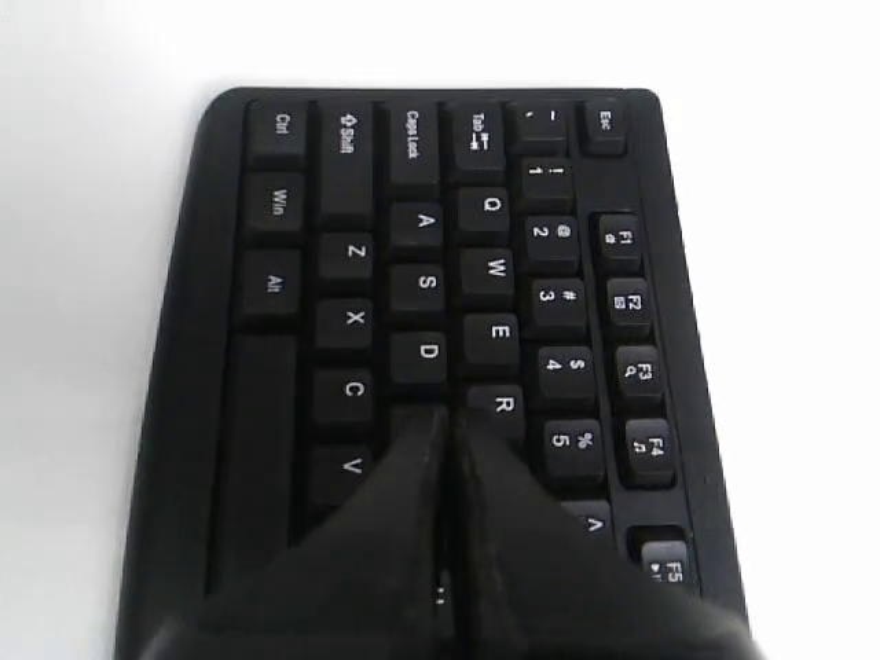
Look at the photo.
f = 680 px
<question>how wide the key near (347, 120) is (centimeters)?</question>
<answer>Around 1.4cm across.</answer>
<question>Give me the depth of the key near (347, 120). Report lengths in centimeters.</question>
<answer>About 19.7cm from the camera.</answer>
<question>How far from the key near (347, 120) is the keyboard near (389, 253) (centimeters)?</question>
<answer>About 4.3cm.</answer>
